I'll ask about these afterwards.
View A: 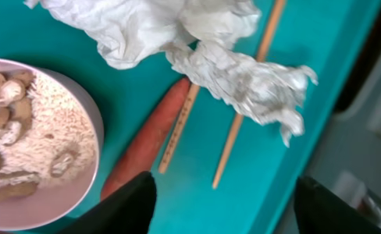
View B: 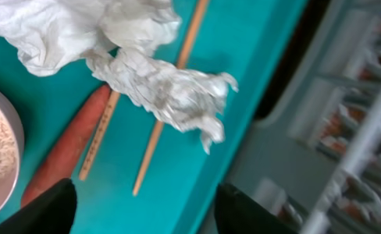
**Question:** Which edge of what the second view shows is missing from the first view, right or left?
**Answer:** right

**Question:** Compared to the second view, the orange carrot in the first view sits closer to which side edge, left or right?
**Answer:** right

